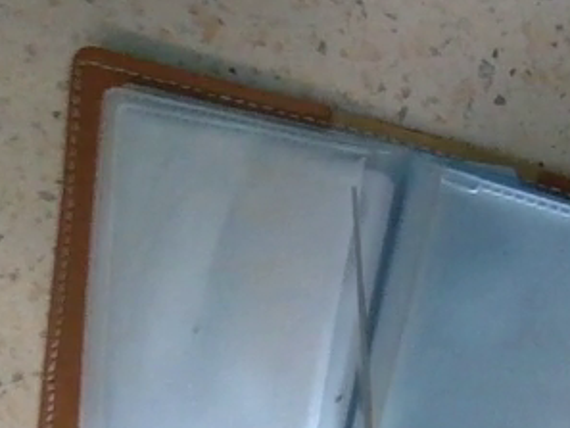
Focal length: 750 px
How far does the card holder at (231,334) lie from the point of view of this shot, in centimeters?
16.2cm
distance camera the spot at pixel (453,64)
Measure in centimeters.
14.4cm
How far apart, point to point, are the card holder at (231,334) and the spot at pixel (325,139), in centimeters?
4.7cm
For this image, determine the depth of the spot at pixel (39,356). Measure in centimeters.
20.0cm
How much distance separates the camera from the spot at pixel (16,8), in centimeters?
17.8cm
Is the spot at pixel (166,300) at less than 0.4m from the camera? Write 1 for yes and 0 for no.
1
